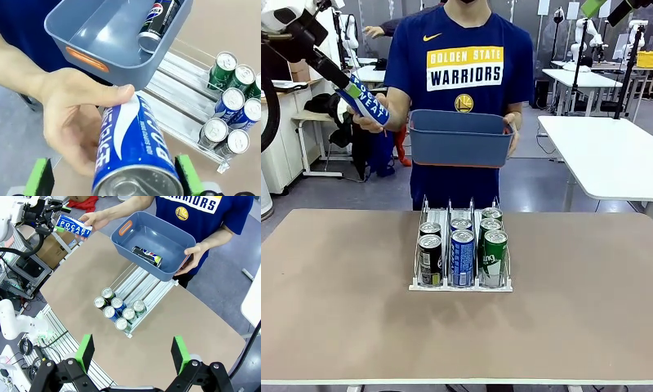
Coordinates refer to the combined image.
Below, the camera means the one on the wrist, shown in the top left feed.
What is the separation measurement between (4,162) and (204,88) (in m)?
1.528

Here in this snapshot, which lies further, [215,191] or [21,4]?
[21,4]

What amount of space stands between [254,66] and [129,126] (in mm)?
622

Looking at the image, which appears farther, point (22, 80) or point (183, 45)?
point (183, 45)

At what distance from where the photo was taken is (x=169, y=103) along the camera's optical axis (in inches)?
24.39

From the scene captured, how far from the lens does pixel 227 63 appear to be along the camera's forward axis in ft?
1.632

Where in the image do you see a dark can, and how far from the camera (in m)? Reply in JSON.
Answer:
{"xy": [159, 20], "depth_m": 0.380}

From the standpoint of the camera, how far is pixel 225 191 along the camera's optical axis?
0.520 m

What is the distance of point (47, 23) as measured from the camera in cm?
35.3

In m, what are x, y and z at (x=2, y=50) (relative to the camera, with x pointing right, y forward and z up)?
(-0.220, 0.348, 0.081)

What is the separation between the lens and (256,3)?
0.737 m

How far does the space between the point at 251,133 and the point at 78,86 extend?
530mm

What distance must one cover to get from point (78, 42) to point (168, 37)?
6.97 inches

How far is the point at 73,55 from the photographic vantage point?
0.368 metres

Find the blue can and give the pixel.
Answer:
(132,170)

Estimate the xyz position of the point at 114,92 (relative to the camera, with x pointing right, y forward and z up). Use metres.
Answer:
(-0.014, 0.206, 0.005)

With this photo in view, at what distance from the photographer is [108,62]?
323 mm

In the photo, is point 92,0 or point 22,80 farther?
point 92,0

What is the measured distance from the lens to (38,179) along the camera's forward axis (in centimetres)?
11.3
